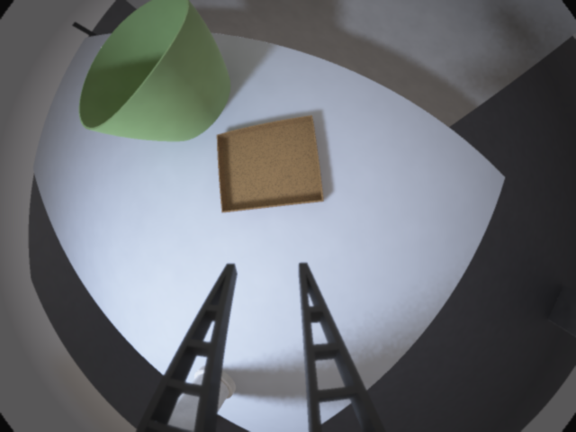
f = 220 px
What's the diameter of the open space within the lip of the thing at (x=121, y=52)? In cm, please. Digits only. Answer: 21.2
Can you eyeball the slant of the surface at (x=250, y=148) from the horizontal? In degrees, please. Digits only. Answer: 0
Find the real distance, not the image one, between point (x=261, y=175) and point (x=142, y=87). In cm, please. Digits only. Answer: 20.1
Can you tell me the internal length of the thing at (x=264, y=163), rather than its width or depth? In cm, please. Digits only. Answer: 14.3
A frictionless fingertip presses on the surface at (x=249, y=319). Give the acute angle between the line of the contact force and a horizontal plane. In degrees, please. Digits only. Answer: 90
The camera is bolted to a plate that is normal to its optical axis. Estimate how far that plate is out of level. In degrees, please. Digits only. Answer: 11
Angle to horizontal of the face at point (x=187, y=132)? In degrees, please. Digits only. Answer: 78
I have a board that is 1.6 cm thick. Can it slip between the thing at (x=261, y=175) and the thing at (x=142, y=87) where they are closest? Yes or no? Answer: Yes
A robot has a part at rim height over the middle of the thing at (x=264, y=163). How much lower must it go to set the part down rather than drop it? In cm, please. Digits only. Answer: 1.7
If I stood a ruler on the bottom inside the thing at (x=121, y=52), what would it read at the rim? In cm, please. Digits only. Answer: 17.2
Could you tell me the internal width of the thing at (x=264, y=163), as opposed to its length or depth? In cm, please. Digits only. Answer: 11.7
